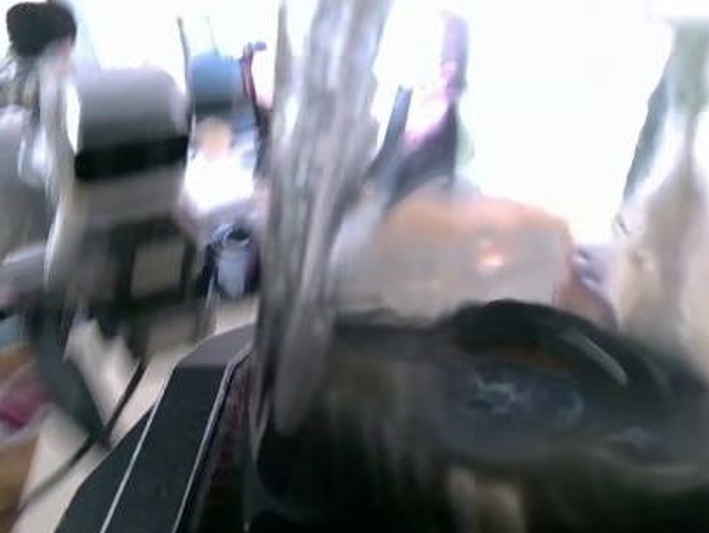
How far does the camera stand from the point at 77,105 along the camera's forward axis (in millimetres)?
243

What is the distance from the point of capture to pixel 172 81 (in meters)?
0.261

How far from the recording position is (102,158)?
0.823ft

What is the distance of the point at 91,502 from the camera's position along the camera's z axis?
60 millimetres

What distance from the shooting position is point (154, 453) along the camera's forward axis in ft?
0.208

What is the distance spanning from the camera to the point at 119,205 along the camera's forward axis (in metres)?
0.261

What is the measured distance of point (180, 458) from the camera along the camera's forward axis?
6.3 cm

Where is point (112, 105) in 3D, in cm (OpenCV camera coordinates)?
(-8.6, -5.7, 24.7)

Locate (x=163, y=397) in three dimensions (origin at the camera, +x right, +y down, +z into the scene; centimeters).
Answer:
(-1.9, 1.3, 7.0)

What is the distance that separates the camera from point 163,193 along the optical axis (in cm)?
26.5

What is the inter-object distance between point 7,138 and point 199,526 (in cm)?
28.9

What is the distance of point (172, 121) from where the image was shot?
0.837ft

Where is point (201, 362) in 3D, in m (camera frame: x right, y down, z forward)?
(-0.017, 0.010, 0.075)
